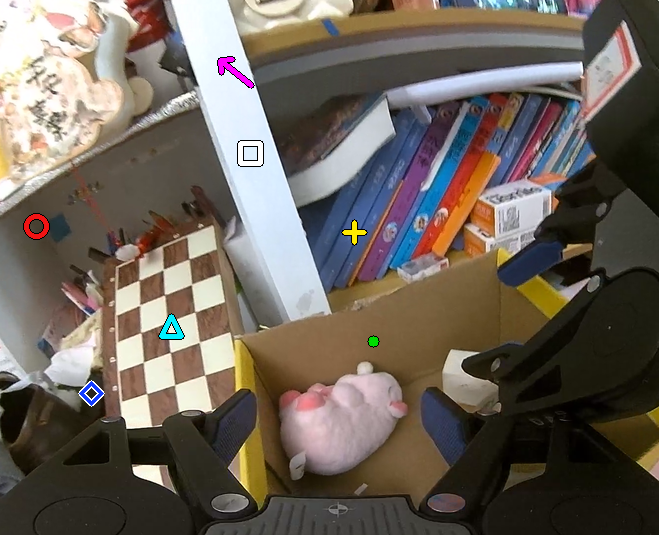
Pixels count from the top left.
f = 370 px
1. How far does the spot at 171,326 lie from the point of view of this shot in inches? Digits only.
12.5
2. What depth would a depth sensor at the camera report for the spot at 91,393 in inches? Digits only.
13.3
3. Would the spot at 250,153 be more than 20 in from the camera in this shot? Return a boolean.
False
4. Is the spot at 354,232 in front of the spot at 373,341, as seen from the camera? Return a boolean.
False
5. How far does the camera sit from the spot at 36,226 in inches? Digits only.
19.2
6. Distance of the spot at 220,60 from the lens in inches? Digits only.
9.1
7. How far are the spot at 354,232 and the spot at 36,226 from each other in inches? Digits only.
21.2
